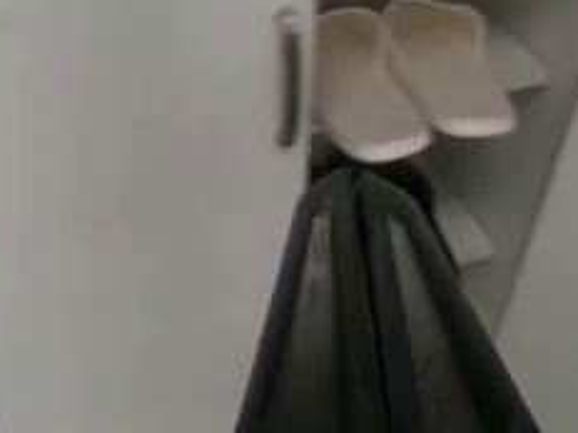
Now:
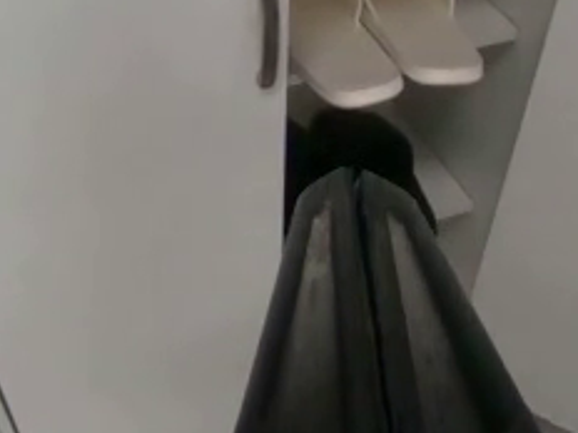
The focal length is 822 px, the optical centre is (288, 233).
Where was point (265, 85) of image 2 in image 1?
[284, 145]
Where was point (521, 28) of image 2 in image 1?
[555, 71]
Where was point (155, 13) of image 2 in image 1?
[167, 70]
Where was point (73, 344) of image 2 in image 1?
[76, 407]
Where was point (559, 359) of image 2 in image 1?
out of view
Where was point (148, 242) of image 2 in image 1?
[156, 303]
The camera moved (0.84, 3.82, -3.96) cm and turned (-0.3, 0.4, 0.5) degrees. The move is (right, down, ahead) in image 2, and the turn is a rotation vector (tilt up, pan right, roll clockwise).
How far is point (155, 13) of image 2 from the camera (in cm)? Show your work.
Match in image 1: (167, 70)
Lens distortion: small
Corrected for the turn = (167, 70) rotated by (0.3, -0.4, -0.5) degrees = (160, 66)
Shift in y = 66 - 13 = 53 px
Pixels from centre = 66 - 233 = -167 px
Depth = (focal length × move down - pixels from centre × move ahead) / shift = (822 × 3.82 - (-167) × (-3.96)) / 53 = (3140.04 - 661.32) / 53 = 2478.72 / 53 = 46.8 cm
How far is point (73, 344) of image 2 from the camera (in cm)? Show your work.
Match in image 1: (76, 407)
Lens distortion: small
Corrected for the turn = (76, 407) rotated by (0.3, -0.4, -0.5) degrees = (72, 405)
Shift in y = 405 - 344 = 61 px
Pixels from centre = 405 - 233 = 172 px
Depth = (focal length × move down - pixels from centre × move ahead) / shift = (822 × 3.82 - 172 × (-3.96)) / 61 = (3140.04 - (-681.12)) / 61 = 3821.16 / 61 = 62.6 cm
